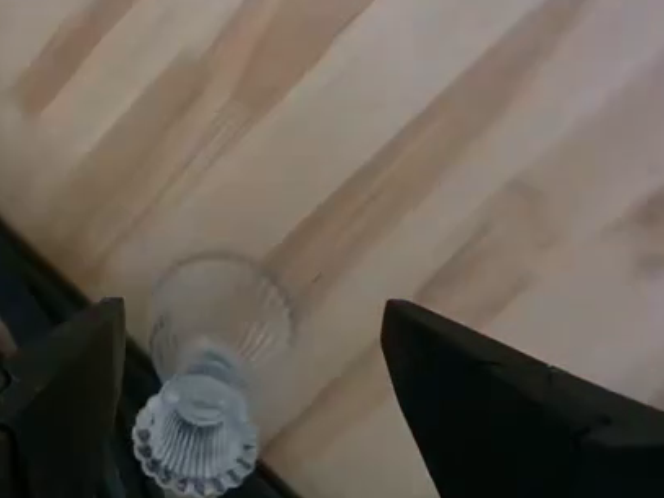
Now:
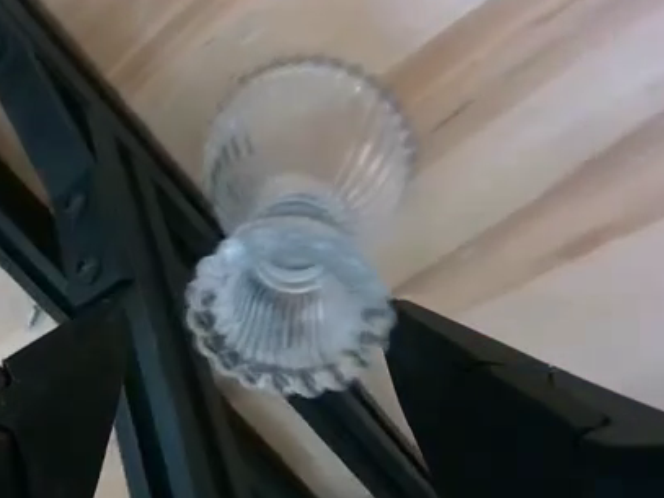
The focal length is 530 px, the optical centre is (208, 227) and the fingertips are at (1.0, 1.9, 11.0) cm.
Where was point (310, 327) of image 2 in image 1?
[217, 447]
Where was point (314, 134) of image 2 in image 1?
[220, 308]
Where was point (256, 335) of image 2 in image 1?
[182, 457]
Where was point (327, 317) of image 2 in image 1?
[227, 440]
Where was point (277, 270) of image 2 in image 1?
[194, 409]
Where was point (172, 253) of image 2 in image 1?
[126, 403]
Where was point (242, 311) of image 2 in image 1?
[171, 440]
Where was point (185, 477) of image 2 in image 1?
out of view
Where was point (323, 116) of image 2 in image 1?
[225, 295]
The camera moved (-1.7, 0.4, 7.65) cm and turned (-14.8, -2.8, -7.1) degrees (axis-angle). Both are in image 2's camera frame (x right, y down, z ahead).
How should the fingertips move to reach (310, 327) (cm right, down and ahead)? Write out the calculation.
In image 1: (217, 447)
Lens distortion: small
Without the rotation = (217, 447) rotated by (14.8, 2.8, 7.1) degrees = (224, 301)
Parallax in x = 224 - 310 = -86 px
Pixels from centre = 224 - 208 = 16 px
Depth = (focal length * move right - pixels from centre * move ahead) / parallax = (530 * (-1.7) - 16 * 7.65) / (-86) = (-901 - 122.4) / (-86) = -1023.4 / (-86) = 11.9 cm
Right of the camera = (x - centre x) * depth / focal length = (310 - 208) * 11.9 / 530 = 2.3 cm
Down from the camera = (y - centre y) * depth / focal length = (327 - 227) * 11.9 / 530 = 2.2 cm
Offset = (right, down, depth) - fingertips = (2.3, 2.2, 11.9) - (1.0, 1.9, 11.0) = (1.3, 0.3, 0.9) cm
Between the fingers? maybe
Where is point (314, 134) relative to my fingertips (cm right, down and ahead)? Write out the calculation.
In image 1: (220, 308)
Lens distortion: small
Without the rotation = (220, 308) rotated by (14.8, 2.8, 7.1) degrees = (244, 173)
Parallax in x = 244 - 314 = -70 px
Pixels from centre = 244 - 208 = 36 px
Depth = (focal length * move right - pixels from centre * move ahead) / parallax = (530 * (-1.7) - 36 * 7.65) / (-70) = (-901 - 275.4) / (-70) = -1176.4 / (-70) = 16.8 cm
Right of the camera = (x - centre x) * depth / focal length = (314 - 208) * 16.8 / 530 = 3.4 cm
Down from the camera = (y - centre y) * depth / focal length = (134 - 227) * 16.8 / 530 = -2.9 cm
Offset = (right, down, depth) - fingertips = (3.4, -2.9, 16.8) - (1.0, 1.9, 11.0) = (2.4, -4.8, 5.8) cm
Between the fingers? no
